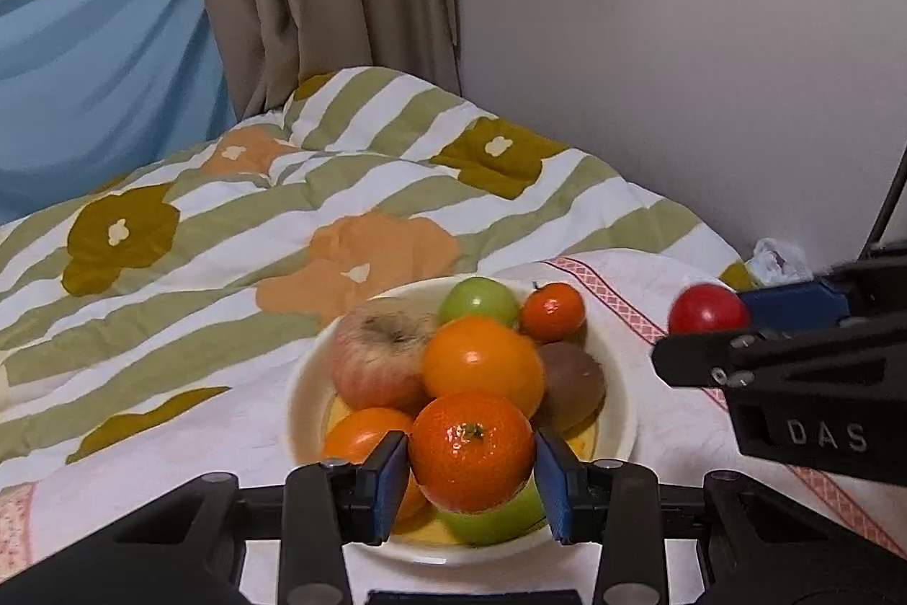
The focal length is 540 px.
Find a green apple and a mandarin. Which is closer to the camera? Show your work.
Green apple: at (479, 300), depth: about 32.0 cm
Mandarin: at (472, 452), depth: about 13.4 cm
Compare the depths: 13.4 < 32.0
Answer: mandarin
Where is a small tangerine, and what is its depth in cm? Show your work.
Location: (552, 311)
Opposite edges: (521, 313), (585, 313)
Apparent span = 585 - 521 = 64 px
Real span: about 3.8 cm
Distance from the camera = focal length * real span / apparent span = 540 * 3.8 / 64 = 32.1 cm
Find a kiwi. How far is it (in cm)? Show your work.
Location: (574, 381)
Opposite edges: (571, 343), (572, 429)
Apparent span = sqrt((572 - 571)^2 + (429 - 343)^2) = 86 px
Real span: about 4.8 cm
Distance from the camera = focal length * real span / apparent span = 540 * 4.8 / 86 = 30.1 cm
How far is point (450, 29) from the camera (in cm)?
131.0
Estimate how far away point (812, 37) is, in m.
0.608
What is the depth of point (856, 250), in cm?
71.3
